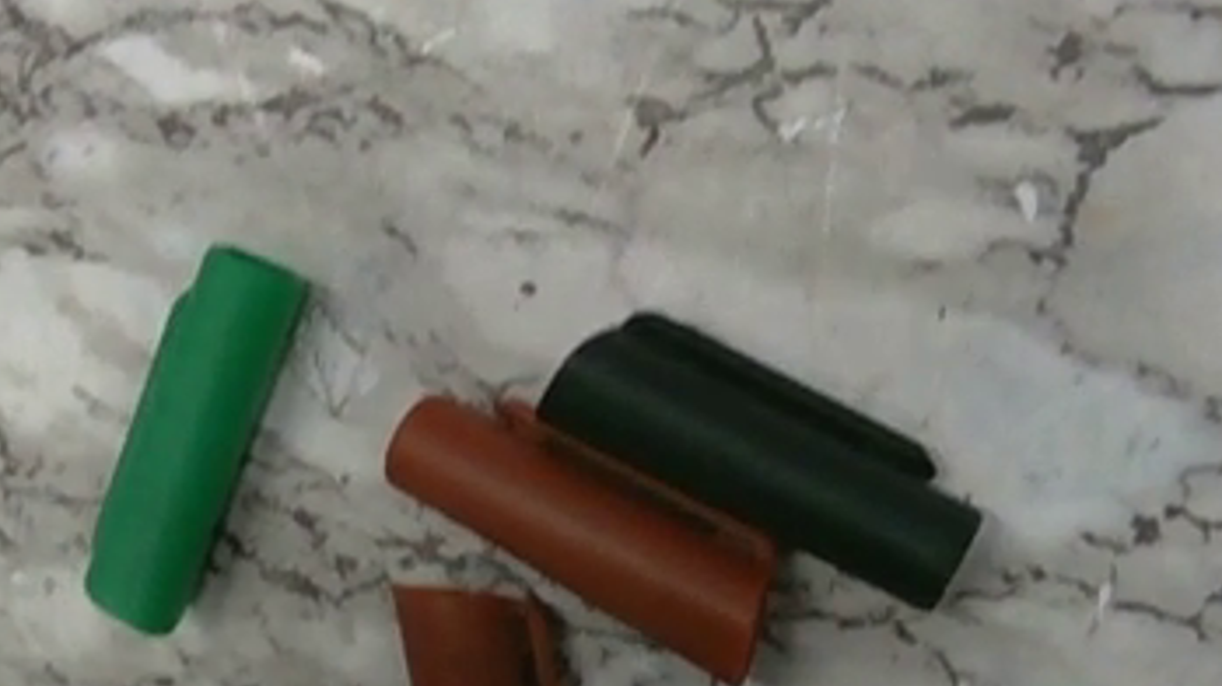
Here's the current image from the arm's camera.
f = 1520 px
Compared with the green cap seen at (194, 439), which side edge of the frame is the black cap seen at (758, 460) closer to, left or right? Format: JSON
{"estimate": "right"}
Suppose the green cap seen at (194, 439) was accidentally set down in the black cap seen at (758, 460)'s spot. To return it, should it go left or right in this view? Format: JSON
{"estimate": "left"}
